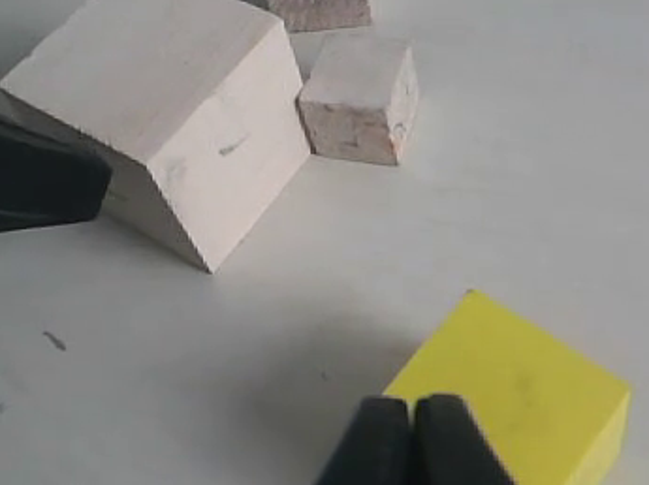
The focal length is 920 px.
If each object's y is its pixel distance from the top edge of the image, which is farther from zero, the smallest pale wooden cube at (358,104) or the yellow cube at (550,412)?
the yellow cube
Suppose the camera faces due south. Is the yellow cube at (550,412) on the west or east side of the smallest pale wooden cube at (358,104)?
west
Would sliding the smallest pale wooden cube at (358,104) a little rightward in the image bring it nearer to the yellow cube at (550,412)?
yes
